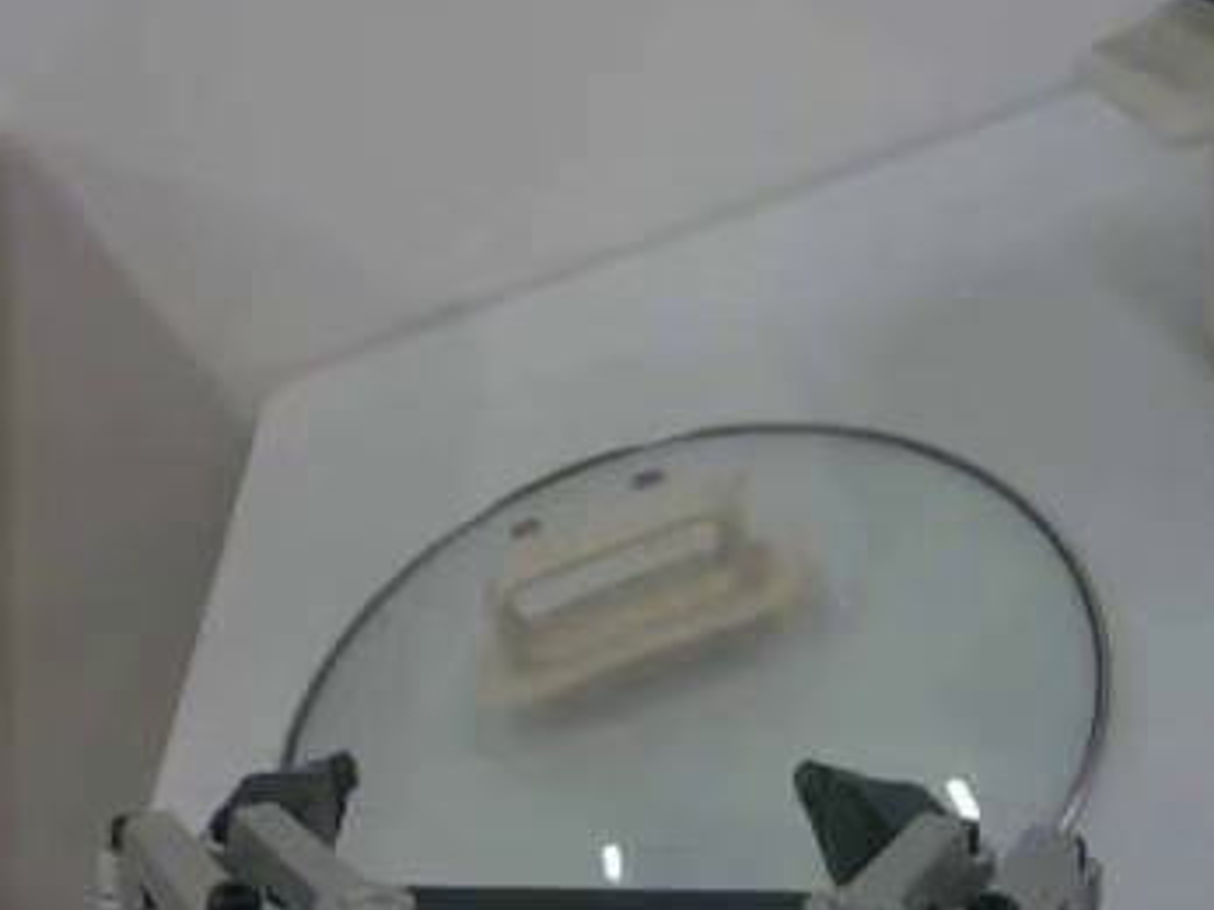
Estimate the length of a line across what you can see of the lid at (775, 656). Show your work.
Actual span ≈ 28.1 cm
Endpoints: (330, 656), (1103, 656)
Span in the image = 1103 - 330 = 773 px
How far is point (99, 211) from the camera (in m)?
0.665
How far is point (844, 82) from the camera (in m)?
0.647
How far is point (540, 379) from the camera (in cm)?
60.3
